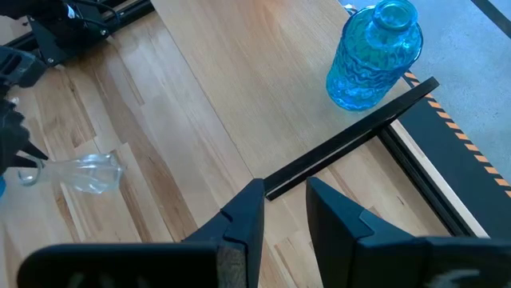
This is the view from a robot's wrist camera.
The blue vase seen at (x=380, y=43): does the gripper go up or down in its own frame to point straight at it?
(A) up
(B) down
A
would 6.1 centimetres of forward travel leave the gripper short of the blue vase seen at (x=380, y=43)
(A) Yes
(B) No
A
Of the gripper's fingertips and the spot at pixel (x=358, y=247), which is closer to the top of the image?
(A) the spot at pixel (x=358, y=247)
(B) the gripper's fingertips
B
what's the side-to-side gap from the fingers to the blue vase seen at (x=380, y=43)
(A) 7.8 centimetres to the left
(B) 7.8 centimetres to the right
B
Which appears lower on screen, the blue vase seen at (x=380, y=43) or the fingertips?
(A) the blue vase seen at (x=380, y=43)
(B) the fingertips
B
